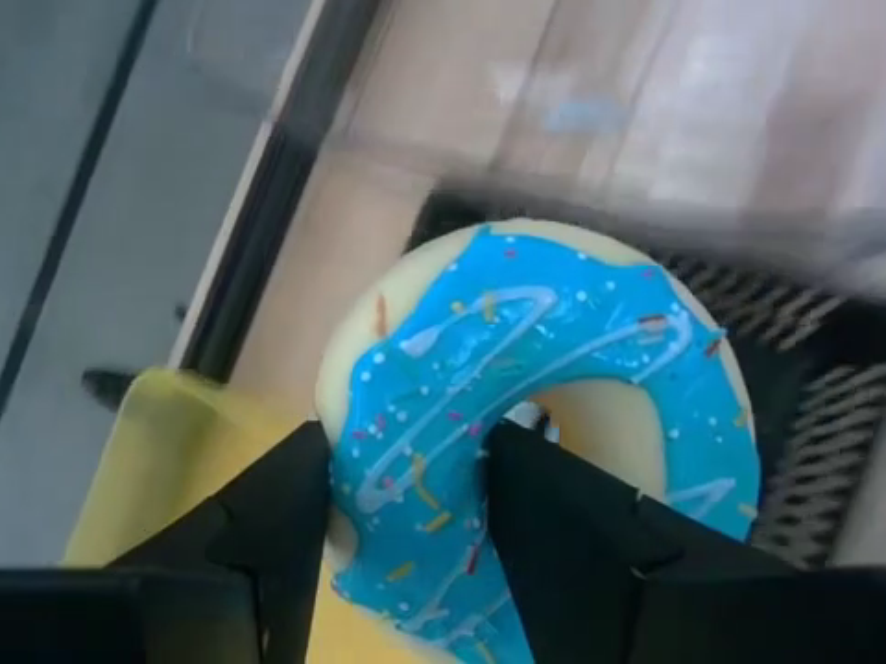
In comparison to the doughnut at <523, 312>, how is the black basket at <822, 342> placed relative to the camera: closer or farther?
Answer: farther
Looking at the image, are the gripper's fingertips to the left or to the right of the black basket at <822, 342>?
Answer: left
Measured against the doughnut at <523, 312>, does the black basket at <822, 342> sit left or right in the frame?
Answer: right
